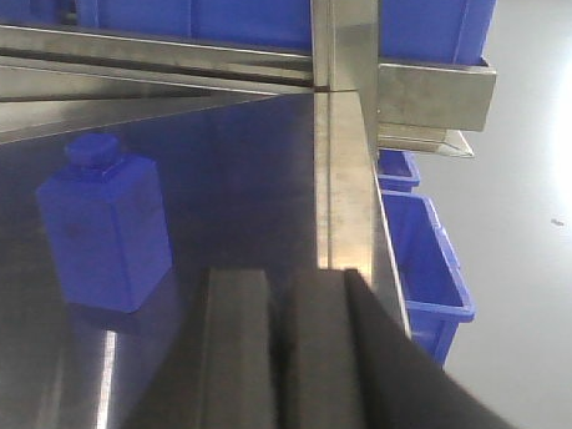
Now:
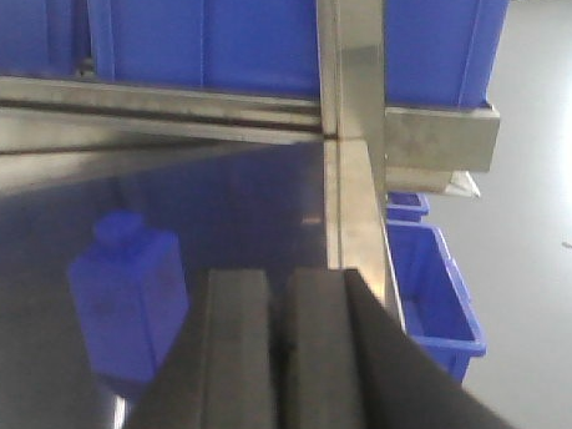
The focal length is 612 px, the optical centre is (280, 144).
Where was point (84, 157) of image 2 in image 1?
[64, 105]
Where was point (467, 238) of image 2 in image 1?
[457, 215]
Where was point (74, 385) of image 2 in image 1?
[45, 317]
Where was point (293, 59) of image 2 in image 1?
[284, 10]
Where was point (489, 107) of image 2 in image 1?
[485, 65]
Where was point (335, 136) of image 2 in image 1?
[326, 89]
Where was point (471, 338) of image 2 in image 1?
[460, 304]
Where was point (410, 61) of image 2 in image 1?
[405, 14]
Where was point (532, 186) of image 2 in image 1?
[523, 165]
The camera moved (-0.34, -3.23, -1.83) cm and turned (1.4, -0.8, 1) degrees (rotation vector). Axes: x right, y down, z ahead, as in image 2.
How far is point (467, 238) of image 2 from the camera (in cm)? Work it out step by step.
Match in image 1: (457, 215)
Lens distortion: small
Without the rotation = (457, 215) rotated by (-1.4, 0.8, -1) degrees = (468, 227)
Parallax in y = 227 - 238 = -11 px
Pixels from centre = 227 - 144 = 83 px
Depth = (focal length * move down - pixels from centre * move ahead) / parallax = (612 * (-3.23) - 83 * (-1.83)) / (-11) = (-1976.76 - (-151.89)) / (-11) = -1824.87 / (-11) = 165.9 cm
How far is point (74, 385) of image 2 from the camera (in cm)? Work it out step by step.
Match in image 1: (45, 317)
Lens distortion: small
Without the rotation = (45, 317) rotated by (-1.4, 0.8, -1) degrees = (56, 336)
Parallax in y = 336 - 385 = -49 px
Pixels from centre = 336 - 144 = 192 px
Depth = (focal length * move down - pixels from centre * move ahead) / parallax = (612 * (-3.23) - 192 * (-1.83)) / (-49) = (-1976.76 - (-351.36)) / (-49) = -1625.4 / (-49) = 33.2 cm
